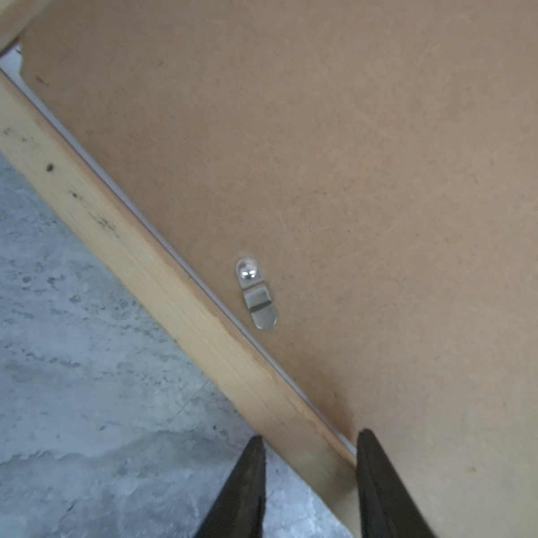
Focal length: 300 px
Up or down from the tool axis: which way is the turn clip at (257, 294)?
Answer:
up
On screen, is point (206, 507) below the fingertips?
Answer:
yes
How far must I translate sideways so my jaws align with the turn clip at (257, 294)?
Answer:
1.8 cm to the left
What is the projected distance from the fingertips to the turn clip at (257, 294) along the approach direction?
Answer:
~3.5 cm
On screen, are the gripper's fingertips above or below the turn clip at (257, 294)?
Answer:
below
